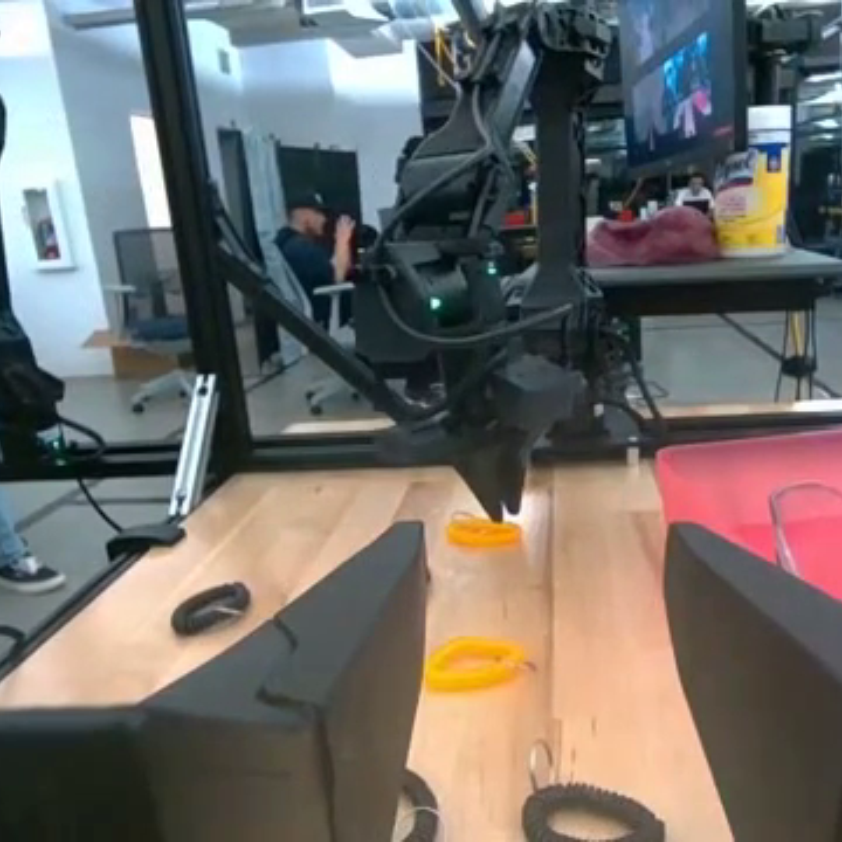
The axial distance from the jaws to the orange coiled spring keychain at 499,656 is 27.0 cm.
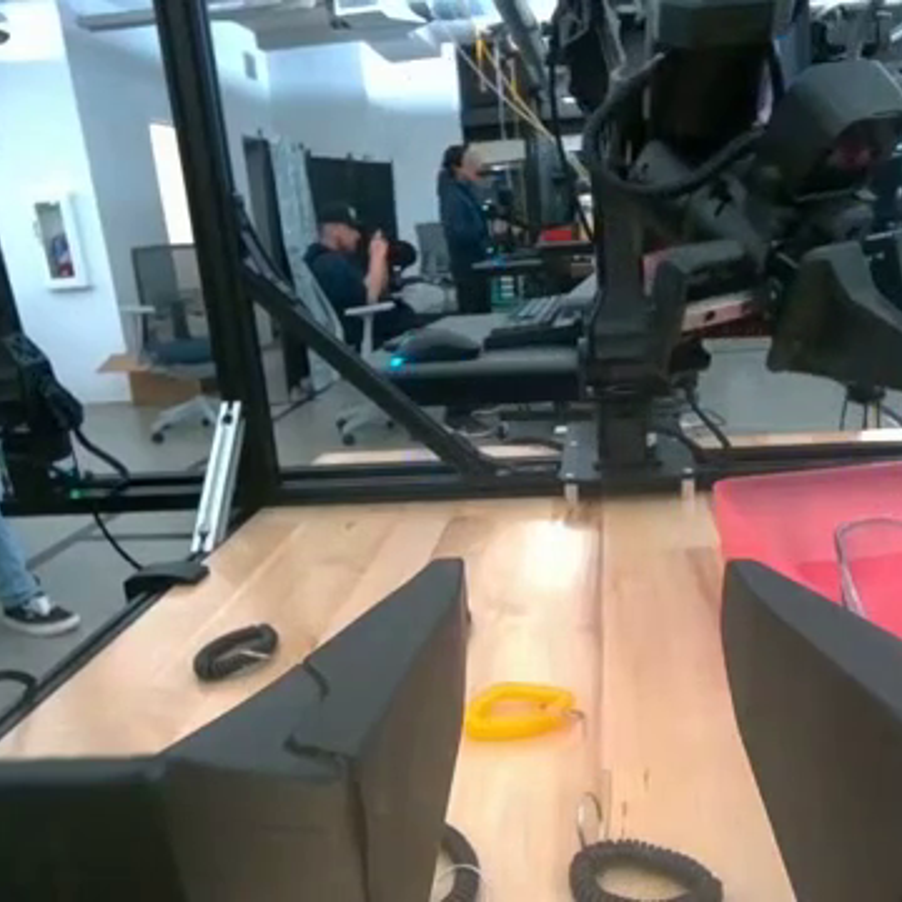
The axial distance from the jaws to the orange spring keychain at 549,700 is 26.9 cm.
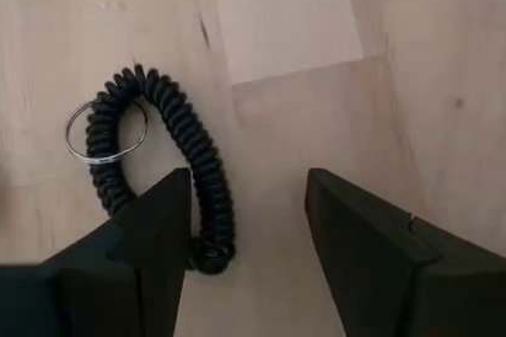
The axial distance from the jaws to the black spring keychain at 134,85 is 1.4 cm.
